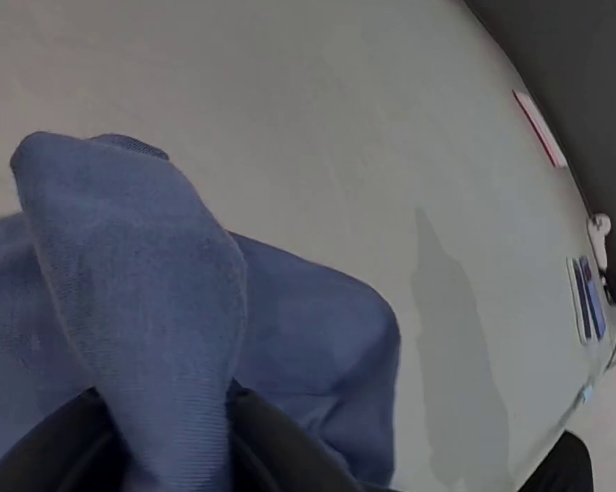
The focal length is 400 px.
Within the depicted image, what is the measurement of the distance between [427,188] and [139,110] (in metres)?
0.310

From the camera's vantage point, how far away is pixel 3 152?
17.9cm

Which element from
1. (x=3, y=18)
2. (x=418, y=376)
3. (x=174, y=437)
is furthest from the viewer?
(x=418, y=376)

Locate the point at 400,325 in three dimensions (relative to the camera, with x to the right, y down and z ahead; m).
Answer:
(0.078, 0.065, 0.327)

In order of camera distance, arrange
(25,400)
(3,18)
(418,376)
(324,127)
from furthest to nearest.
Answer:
(324,127), (418,376), (3,18), (25,400)

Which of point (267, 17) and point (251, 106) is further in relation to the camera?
point (267, 17)

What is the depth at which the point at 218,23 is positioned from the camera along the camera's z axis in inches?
13.33

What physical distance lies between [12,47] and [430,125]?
18.79 inches

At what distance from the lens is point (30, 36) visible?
0.697 feet

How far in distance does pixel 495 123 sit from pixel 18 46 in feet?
2.448

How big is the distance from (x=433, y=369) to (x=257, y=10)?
15.65 inches

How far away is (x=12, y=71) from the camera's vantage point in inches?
7.73

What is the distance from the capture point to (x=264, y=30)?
14.79 inches

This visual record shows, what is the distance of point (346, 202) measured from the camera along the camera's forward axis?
339 millimetres

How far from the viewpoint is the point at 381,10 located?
604 millimetres

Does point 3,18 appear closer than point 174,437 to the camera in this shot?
No

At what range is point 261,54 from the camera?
13.95 inches

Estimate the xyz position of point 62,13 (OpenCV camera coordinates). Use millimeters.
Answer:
(-184, -189, 236)

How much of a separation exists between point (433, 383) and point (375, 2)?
23.10 inches

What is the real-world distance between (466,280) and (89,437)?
1.338 feet

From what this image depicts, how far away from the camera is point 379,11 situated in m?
0.593

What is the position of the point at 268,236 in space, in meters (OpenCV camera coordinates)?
(-0.027, -0.007, 0.276)

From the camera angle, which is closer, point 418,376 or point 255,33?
point 418,376
